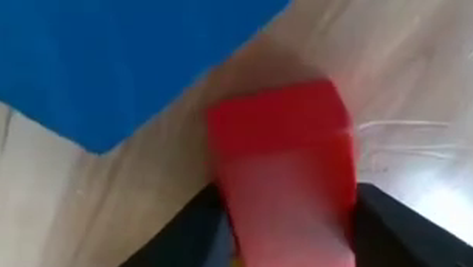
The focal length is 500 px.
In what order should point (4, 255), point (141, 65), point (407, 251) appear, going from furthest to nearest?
point (4, 255) > point (407, 251) > point (141, 65)

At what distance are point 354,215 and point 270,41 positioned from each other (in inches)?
1.45

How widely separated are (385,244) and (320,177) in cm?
1.6

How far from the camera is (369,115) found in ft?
0.339

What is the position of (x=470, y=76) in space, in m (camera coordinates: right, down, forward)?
(0.047, -0.011, 0.100)

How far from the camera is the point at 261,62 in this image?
0.091 m

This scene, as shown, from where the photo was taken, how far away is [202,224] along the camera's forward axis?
0.085 metres

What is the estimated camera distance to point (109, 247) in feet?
0.404

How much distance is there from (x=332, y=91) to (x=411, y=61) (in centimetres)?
1.7

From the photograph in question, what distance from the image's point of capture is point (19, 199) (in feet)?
0.352

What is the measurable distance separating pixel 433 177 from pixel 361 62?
0.139 ft

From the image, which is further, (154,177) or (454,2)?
(154,177)

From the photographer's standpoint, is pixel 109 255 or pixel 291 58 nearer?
pixel 291 58

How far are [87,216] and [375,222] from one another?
2.52 inches

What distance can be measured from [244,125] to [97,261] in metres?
0.061

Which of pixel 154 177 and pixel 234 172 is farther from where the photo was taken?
pixel 154 177

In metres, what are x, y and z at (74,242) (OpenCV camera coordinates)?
(-0.038, 0.026, 0.120)

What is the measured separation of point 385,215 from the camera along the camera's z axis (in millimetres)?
87

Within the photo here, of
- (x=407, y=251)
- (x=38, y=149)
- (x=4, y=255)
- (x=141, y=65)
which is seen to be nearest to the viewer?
(x=141, y=65)

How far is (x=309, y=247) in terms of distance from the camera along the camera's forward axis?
0.103 metres

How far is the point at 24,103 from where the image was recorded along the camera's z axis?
0.052 m

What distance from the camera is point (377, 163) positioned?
11.4cm

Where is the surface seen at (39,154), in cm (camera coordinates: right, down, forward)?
(-3.9, 0.4, 10.0)
